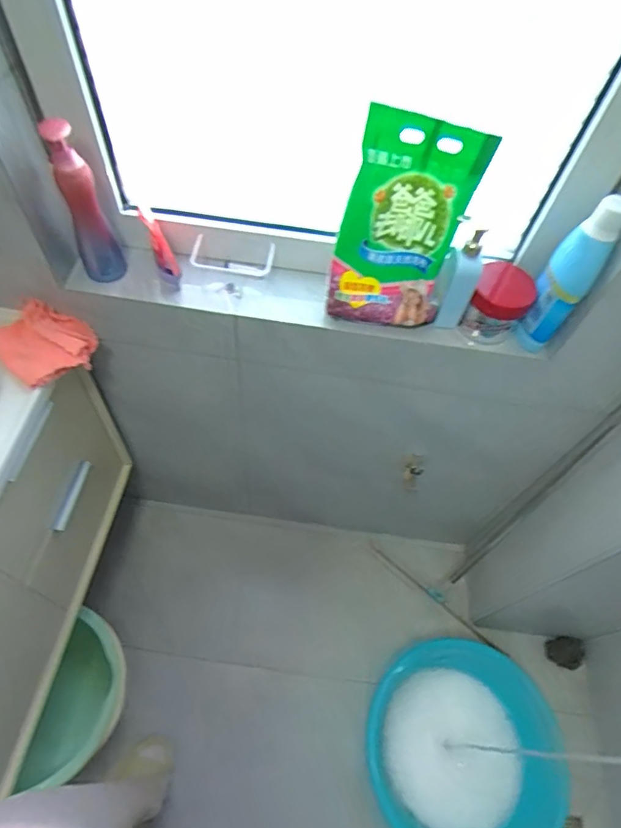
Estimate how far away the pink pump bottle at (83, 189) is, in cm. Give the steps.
Endpoints: (51, 118), (111, 283)
Real span ≈ 25.5 cm
Span in pixels = √((111 - 51)² + (283 - 118)²) = 176 px
Focal length ≈ 480 px
Depth = focal length · real span / span in pixels = 480 · 25.5 / 176 = 69.5 cm
